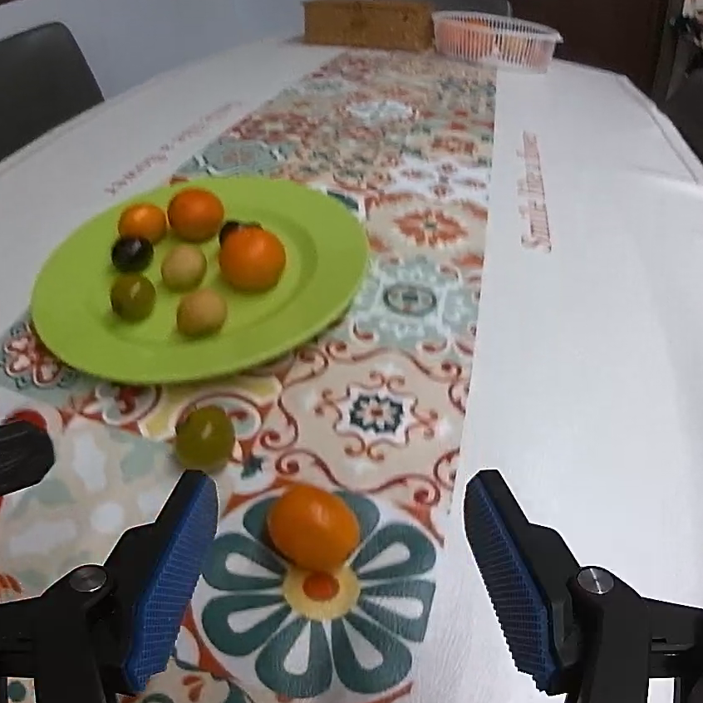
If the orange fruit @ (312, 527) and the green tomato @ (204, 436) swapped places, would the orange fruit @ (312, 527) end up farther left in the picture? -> Yes
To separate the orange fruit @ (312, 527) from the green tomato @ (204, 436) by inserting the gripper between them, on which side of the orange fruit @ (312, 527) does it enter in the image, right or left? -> Left
